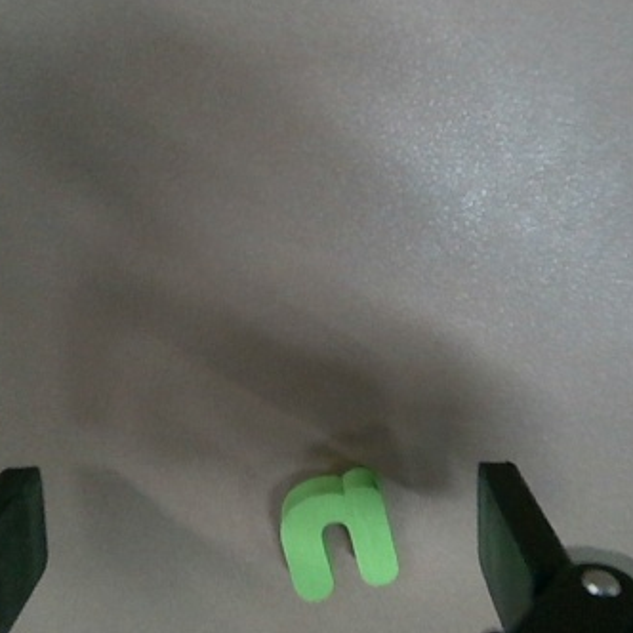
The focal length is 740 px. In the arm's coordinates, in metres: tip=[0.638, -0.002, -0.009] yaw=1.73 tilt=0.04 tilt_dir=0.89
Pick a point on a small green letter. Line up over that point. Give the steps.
Small green letter: pixel (304, 534)
Going straight down, the gripper lands at: (262, 477)
Gap right in the image: about 0.009 m
Gap up in the image: about -0.008 m
Image right, in the arm's axes = (cos(yaw), sin(yaw)) = (cos(1.73), sin(1.73)) = (-0.159, 0.987)
Image up, in the arm's axes = (-sin(yaw), cos(yaw)) = (-0.987, -0.159)
Move = gap right * image right + gap up * image up = 0.009 * (-0.159, 0.987) + (-0.008) * (-0.987, -0.159) = (0.006, 0.010) m
New position = tip + move = (0.638, -0.002) + (0.006, 0.010) = (0.644, 0.008) m
Distance to move = sqrt(0.006^2 + 0.010^2) = 0.012 m
Lined up to begin with (within 0.02 m)? 0.012 < 0.02, so yes
